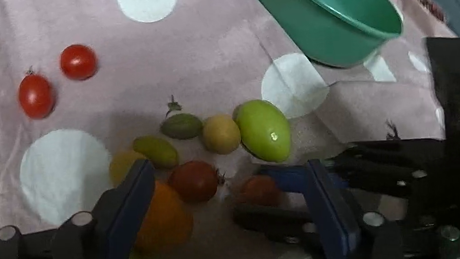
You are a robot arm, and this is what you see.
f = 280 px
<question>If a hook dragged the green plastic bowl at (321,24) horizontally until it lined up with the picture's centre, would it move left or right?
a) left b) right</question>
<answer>a</answer>
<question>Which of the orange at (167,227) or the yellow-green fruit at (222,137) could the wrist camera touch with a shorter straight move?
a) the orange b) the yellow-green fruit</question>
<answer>a</answer>
